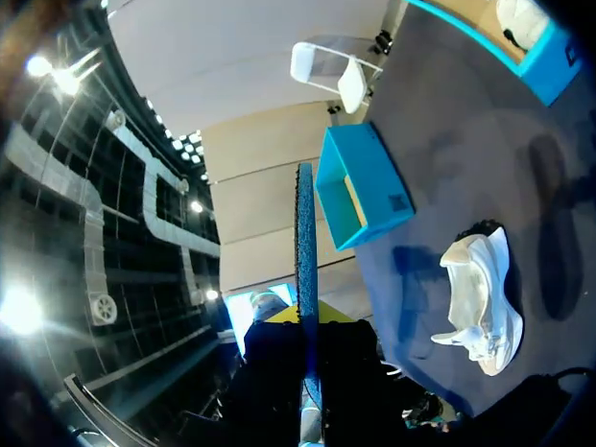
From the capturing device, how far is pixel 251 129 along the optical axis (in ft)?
8.050

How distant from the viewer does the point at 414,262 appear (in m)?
0.492

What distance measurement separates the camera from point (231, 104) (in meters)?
1.488

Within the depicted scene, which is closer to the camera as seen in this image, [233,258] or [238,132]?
[233,258]

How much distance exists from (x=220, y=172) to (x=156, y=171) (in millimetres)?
3588

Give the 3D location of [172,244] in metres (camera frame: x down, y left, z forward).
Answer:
(0.547, 3.486, 4.801)

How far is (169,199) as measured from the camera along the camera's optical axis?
192.99 inches

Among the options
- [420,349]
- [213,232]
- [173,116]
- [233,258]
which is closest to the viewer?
[420,349]

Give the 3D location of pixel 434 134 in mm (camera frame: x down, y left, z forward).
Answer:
(-179, -265, 305)

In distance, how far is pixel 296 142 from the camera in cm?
254.6

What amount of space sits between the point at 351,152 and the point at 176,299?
18.439 ft

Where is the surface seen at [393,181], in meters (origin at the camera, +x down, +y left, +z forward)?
(-0.107, -0.241, 0.464)

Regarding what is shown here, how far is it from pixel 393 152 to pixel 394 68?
0.226m

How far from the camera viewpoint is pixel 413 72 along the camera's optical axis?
281 mm

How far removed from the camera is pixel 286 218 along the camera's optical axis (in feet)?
8.133

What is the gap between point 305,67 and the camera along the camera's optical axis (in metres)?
1.157

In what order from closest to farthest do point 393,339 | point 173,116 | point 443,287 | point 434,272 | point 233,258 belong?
point 443,287
point 434,272
point 393,339
point 173,116
point 233,258

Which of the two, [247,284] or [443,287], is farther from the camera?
[247,284]

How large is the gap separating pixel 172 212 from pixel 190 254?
4.515 ft

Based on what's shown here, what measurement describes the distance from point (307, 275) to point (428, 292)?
51.8 centimetres

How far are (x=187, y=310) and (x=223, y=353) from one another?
6.619ft

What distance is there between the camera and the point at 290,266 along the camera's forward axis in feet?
6.769

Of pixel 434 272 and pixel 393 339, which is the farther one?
pixel 393 339
